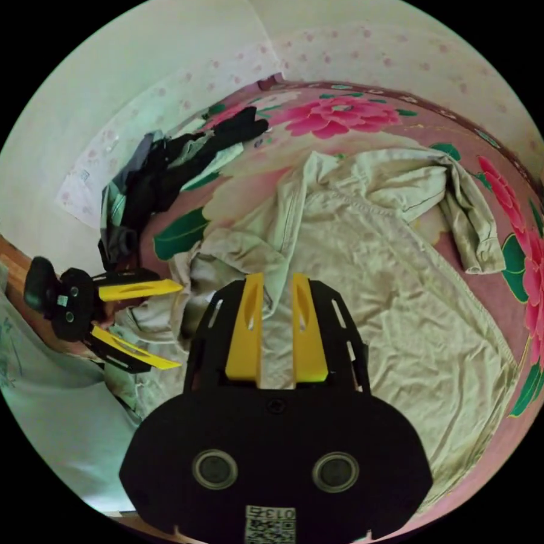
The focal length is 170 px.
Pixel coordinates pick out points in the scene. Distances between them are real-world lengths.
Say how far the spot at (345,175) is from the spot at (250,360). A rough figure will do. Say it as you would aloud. thirty-six centimetres
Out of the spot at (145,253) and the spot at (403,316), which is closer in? the spot at (403,316)
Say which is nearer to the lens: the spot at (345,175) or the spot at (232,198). the spot at (345,175)
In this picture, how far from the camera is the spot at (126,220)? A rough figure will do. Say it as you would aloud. forty-five centimetres
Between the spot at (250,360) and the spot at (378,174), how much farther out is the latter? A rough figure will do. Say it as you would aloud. twenty-one centimetres
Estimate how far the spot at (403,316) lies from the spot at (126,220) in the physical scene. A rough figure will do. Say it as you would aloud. seventy-seven centimetres
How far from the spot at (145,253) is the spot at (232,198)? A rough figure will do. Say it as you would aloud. thirty-one centimetres
